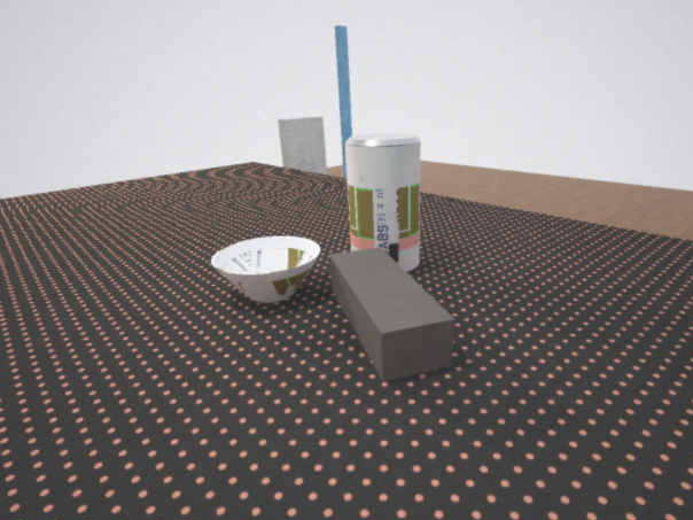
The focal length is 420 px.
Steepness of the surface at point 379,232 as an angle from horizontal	90°
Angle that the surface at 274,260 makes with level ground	54°
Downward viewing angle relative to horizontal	21°
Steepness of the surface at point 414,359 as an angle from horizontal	90°
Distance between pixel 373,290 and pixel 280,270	13.3 centimeters
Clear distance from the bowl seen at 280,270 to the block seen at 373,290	0.8 centimeters
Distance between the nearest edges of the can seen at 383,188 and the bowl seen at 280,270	3.6 centimeters
